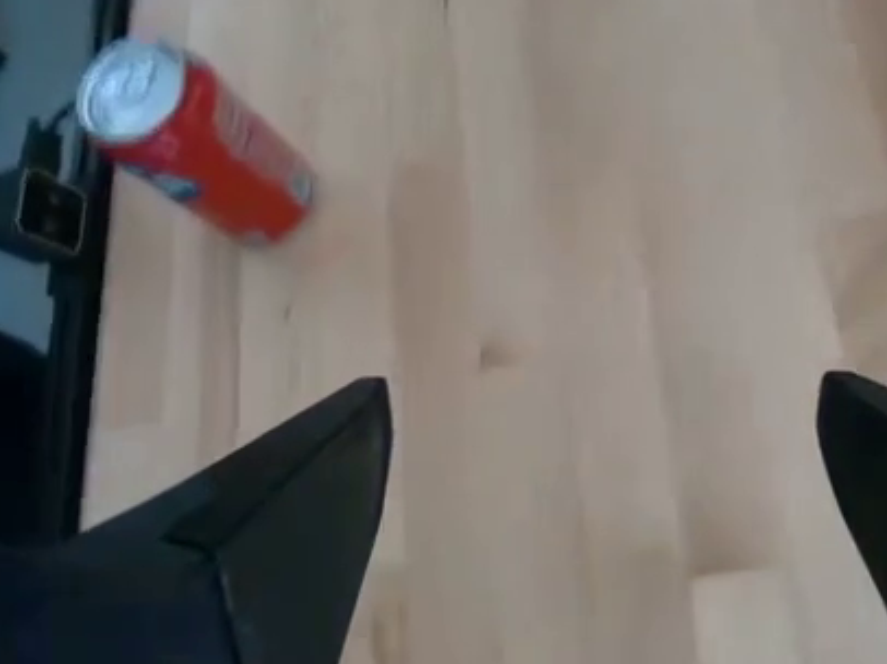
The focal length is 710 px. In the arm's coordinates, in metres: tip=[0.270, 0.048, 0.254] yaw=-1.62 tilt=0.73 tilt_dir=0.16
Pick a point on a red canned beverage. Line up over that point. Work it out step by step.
Red canned beverage: at (164, 121)
Going straight down, the gripper lands at: (658, 516)
Offset right in the picture: about -0.204 m
Offset up in the picture: about 0.162 m
Picture right, in the arm's axes = (cos(yaw), sin(yaw)) = (cos(-1.62), sin(-1.62)) = (-0.049, -0.999)
Picture up, in the arm's axes = (-sin(yaw), cos(yaw)) = (0.999, -0.049)
Move = offset right * picture right + offset up * picture up = -0.204 * (-0.049, -0.999) + 0.162 * (0.999, -0.049) = (0.172, 0.196) m
Target = tip + move = (0.270, 0.048) + (0.172, 0.196) = (0.442, 0.244) m
Distance to move = sqrt(0.172^2 + 0.196^2) = 0.261 m
Lined up already (within 0.02 m)? 0.261 >= 0.02, so no
